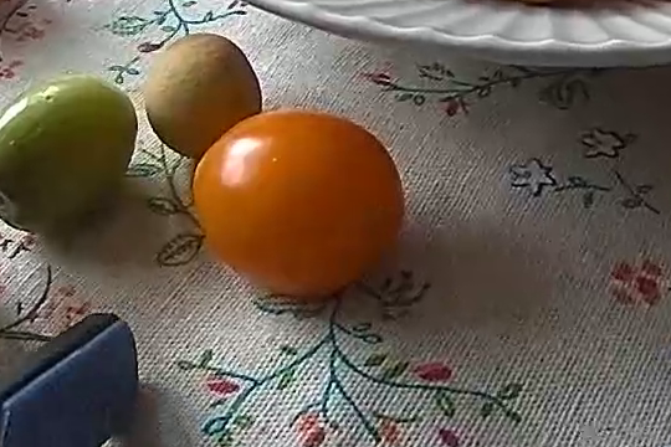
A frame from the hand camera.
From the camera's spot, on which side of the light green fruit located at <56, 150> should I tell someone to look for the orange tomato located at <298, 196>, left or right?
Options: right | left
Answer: right
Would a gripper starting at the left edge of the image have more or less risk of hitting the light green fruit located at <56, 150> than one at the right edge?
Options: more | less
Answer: more
